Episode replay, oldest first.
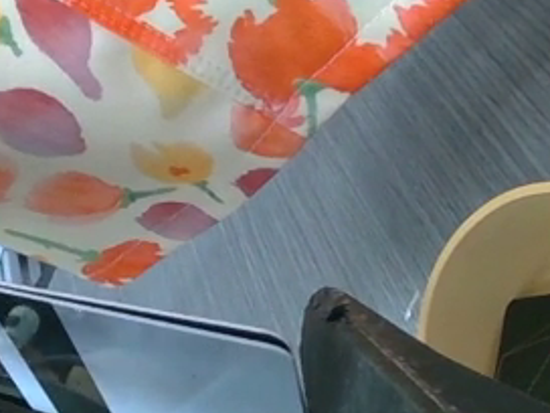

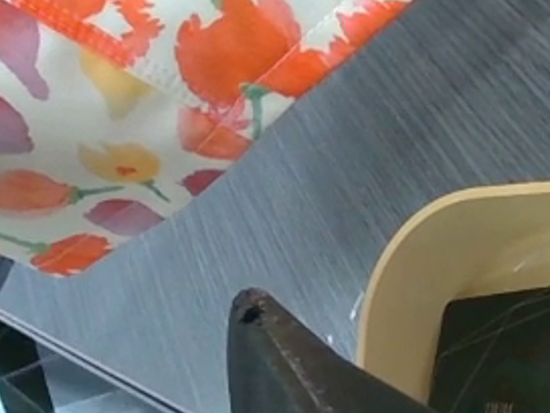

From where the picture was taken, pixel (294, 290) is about 33.8 centimetres away.
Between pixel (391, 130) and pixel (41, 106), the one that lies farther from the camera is pixel (391, 130).
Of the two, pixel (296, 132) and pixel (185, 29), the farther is pixel (296, 132).
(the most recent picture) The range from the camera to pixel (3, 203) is 22.5 centimetres.
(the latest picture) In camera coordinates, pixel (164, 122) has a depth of 22.7 centimetres.
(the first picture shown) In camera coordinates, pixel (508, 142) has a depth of 28.3 centimetres.
